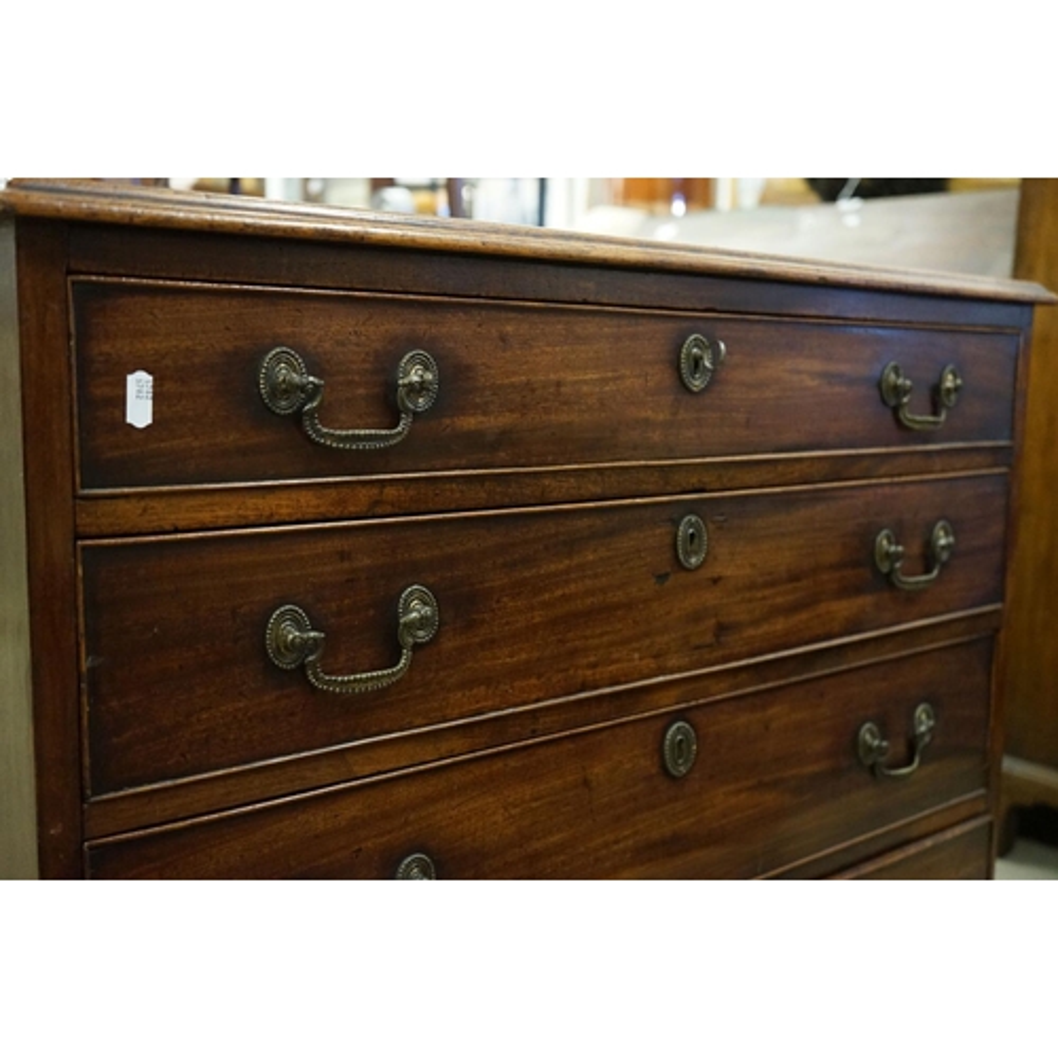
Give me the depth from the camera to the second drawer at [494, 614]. roughly 1238 mm
